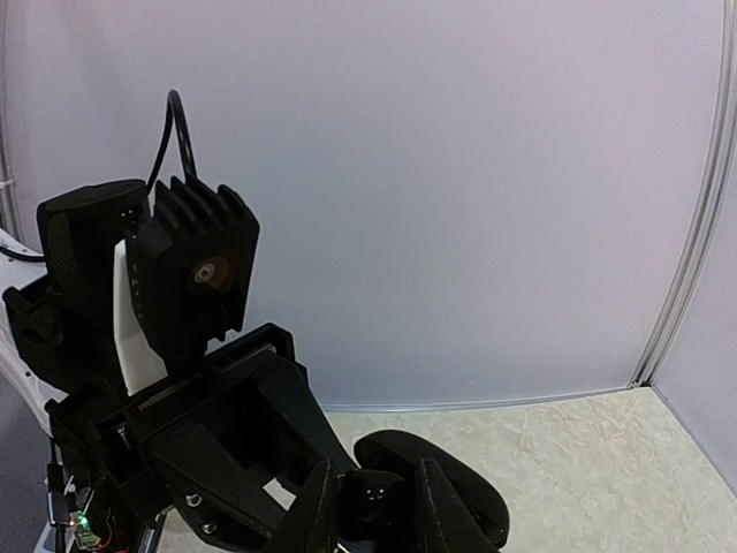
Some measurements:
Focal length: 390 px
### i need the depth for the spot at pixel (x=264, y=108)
Looks like 376 millimetres.

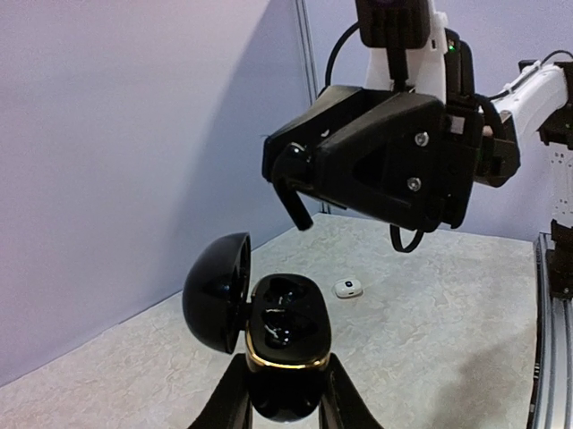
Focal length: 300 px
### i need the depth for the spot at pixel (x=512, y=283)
Looks like 491 millimetres.

